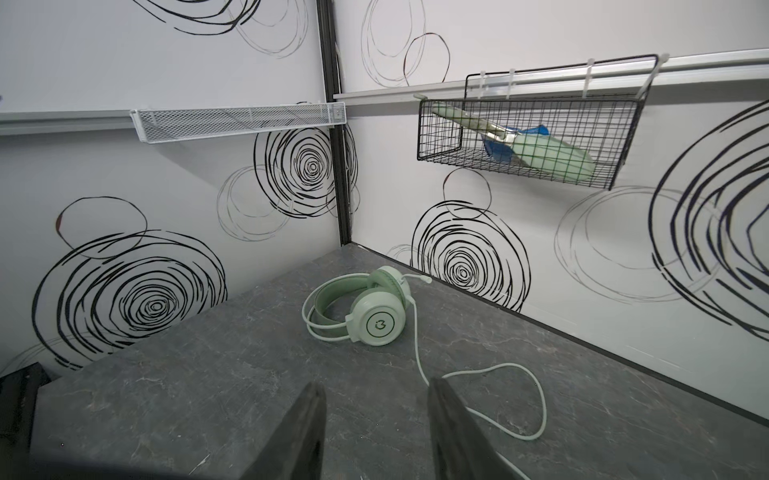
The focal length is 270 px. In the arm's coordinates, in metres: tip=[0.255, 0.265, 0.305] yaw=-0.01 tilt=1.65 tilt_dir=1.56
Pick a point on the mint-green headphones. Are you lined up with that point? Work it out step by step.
Mint-green headphones: pixel (375, 322)
Spot straight below the gripper: below the image
Error right in the image ~ -0.007 m
Error up in the image ~ 0.320 m
Image right, in the arm's axes = (cos(yaw), sin(yaw)) = (cos(-0.01), sin(-0.01)) = (1.000, -0.010)
Image up, in the arm's axes = (-sin(yaw), cos(yaw)) = (0.010, 1.000)
Move = error right * image right + error up * image up = -0.007 * (1.000, -0.010) + 0.320 * (0.010, 1.000) = (-0.004, 0.320) m
Target = tip + move = (0.255, 0.265) + (-0.004, 0.320) = (0.251, 0.585) m
Distance to move = sqrt((-0.004)**2 + 0.320**2) = 0.320 m
Lined up (within 0.02 m)? 0.320 >= 0.02, so no
